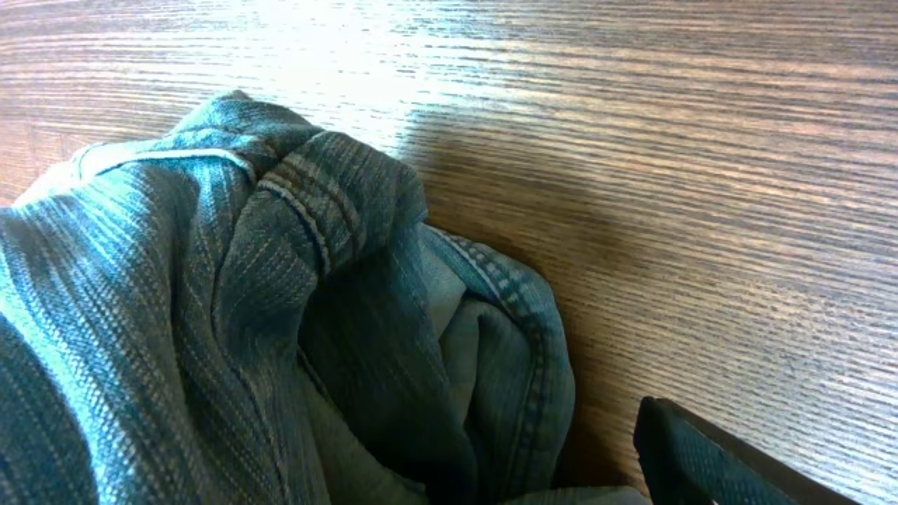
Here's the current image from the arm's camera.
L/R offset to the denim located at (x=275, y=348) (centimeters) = left 2.8
